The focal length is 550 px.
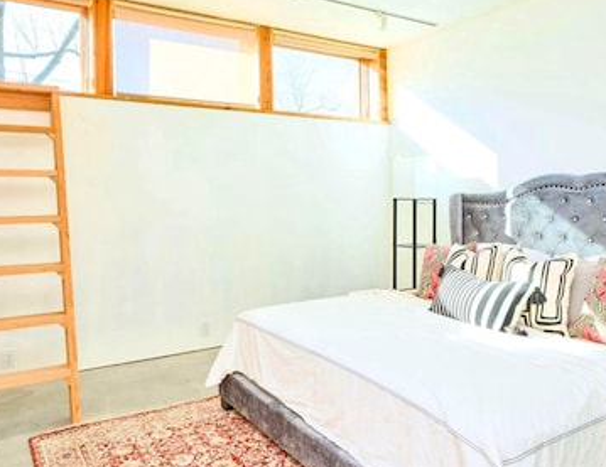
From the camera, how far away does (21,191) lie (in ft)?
12.3

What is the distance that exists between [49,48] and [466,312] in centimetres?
325

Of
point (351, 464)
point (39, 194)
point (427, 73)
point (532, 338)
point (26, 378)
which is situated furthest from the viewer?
point (427, 73)

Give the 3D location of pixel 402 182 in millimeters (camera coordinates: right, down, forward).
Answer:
(880, -442, 4708)

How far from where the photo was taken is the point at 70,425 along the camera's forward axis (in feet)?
10.0

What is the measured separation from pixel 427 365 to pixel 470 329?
1.99 ft

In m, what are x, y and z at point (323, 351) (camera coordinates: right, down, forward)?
(0.09, 0.50, 2.35)

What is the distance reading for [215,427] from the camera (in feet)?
9.76

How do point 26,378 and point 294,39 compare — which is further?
point 294,39

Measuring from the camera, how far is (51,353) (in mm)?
3864

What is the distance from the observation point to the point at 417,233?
4.96 metres

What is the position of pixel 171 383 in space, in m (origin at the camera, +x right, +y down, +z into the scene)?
(-0.84, 0.98, 3.67)

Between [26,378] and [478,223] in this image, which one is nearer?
[26,378]

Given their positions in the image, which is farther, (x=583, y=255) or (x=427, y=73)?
(x=427, y=73)

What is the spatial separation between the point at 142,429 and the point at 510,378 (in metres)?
1.99

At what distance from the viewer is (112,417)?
10.3 feet

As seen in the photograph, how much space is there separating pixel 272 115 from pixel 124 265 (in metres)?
1.70

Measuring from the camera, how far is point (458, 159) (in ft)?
14.5

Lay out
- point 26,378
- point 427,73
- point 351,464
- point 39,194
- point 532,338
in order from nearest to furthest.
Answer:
point 351,464, point 532,338, point 26,378, point 39,194, point 427,73

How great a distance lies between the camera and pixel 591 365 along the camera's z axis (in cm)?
202

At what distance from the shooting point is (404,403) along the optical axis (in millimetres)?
1854

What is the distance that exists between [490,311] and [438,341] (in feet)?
1.45

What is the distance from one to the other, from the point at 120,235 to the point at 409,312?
7.34 ft
